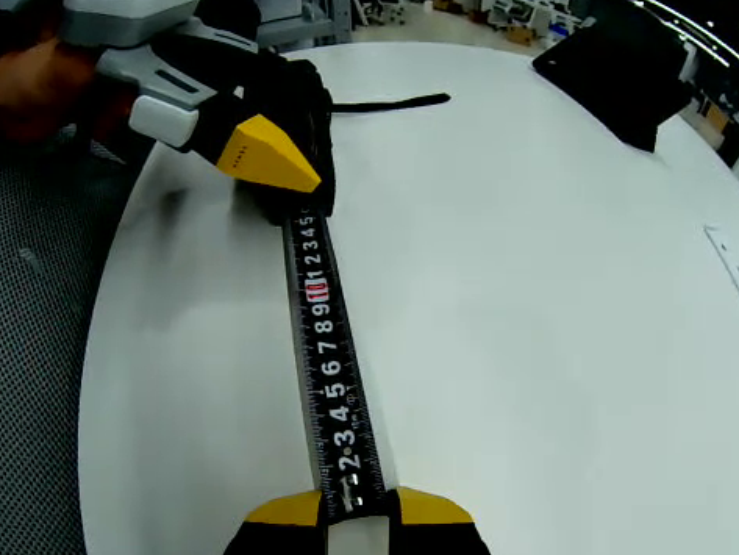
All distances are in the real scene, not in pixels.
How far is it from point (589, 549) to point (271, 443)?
0.17 meters

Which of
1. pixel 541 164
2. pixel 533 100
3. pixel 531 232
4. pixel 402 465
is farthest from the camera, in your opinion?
pixel 533 100

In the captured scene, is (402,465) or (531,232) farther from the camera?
(531,232)

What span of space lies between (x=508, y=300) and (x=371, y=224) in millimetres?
91

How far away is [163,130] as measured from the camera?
0.13 meters

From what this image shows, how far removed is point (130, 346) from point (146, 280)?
4.6cm

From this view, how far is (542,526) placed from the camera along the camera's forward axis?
0.10 m

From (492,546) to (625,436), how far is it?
9.2cm

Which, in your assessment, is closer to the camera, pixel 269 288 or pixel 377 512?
pixel 377 512

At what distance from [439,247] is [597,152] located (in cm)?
22.6

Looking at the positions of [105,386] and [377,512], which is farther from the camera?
[105,386]

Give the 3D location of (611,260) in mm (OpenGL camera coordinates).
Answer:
(164, 18, -182)

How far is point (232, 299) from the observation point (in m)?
0.17

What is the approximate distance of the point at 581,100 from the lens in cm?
32.9

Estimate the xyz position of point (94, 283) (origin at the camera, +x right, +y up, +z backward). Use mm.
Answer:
(-210, 4, -190)

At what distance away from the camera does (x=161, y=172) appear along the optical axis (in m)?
0.25

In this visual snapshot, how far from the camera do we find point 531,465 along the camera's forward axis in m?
0.12

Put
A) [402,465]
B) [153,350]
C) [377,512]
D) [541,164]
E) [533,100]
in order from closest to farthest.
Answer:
[377,512] → [402,465] → [153,350] → [541,164] → [533,100]

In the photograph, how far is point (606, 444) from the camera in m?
0.12

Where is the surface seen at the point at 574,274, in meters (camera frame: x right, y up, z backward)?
(0.125, 0.006, -0.175)

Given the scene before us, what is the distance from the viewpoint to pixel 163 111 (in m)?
0.12

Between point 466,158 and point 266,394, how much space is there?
21.0 centimetres

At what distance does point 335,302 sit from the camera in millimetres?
147
